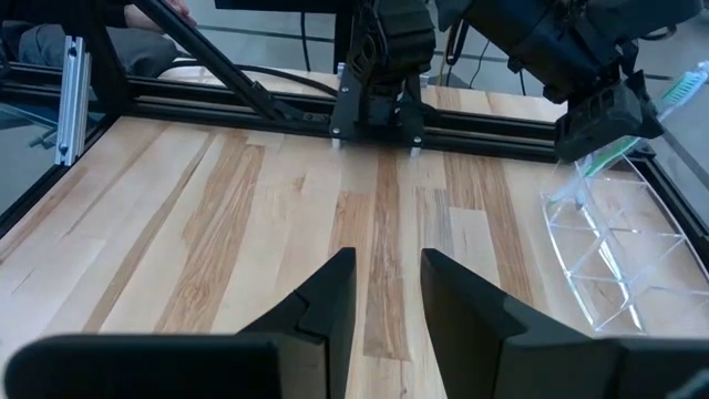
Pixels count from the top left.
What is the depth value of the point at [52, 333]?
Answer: I'd say 29.3 centimeters.
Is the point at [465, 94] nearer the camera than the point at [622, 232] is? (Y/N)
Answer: N
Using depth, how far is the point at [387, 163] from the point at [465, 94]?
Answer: Just about 23.4 centimeters.
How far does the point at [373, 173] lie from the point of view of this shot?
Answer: 45.8 centimeters, roughly.
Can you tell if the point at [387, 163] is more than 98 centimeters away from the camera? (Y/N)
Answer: N
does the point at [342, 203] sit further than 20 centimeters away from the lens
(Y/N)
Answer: Y
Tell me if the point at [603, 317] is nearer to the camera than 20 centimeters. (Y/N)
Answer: N
